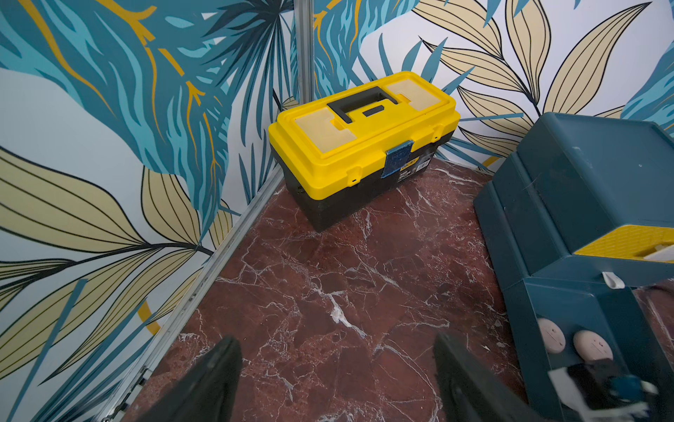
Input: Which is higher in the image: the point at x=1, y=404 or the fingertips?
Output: In the image, the fingertips appear higher than the point at x=1, y=404.
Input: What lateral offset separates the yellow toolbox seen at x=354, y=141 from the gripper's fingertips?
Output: Something like 2.9 cm to the right.
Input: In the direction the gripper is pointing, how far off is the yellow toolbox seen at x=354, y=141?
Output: 32.0 cm along the approach axis.
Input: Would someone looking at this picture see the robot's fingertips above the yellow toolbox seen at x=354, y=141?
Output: No.
